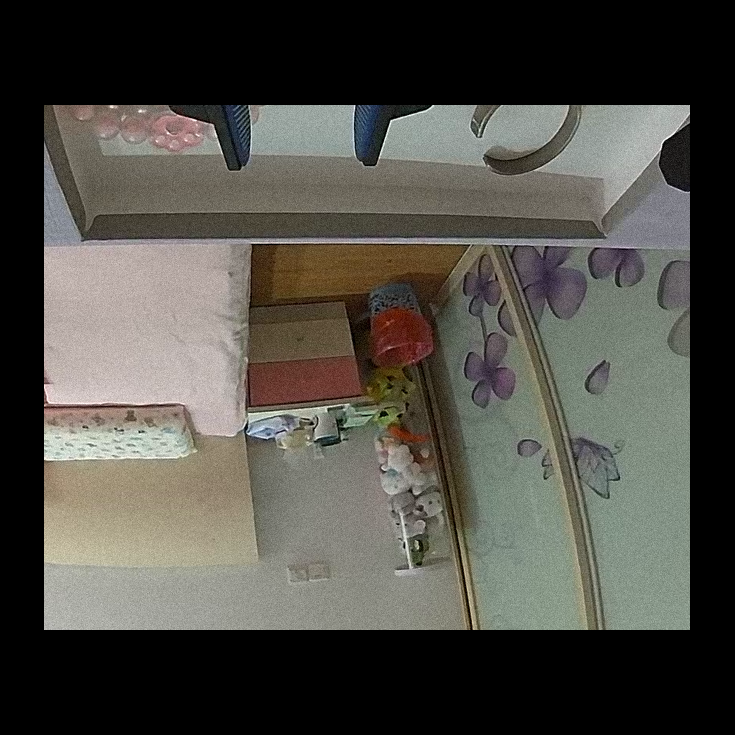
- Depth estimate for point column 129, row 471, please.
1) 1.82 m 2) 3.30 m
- 1) 1.82 m
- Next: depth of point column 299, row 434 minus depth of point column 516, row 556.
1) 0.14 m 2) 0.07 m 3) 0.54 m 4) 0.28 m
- 4) 0.28 m
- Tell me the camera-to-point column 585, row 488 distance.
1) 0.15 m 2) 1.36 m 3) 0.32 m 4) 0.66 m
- 2) 1.36 m
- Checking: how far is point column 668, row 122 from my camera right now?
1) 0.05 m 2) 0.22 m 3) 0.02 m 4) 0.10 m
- 2) 0.22 m
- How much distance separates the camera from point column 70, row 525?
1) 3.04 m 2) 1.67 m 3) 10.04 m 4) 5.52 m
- 2) 1.67 m
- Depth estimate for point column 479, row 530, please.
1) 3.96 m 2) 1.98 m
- 2) 1.98 m
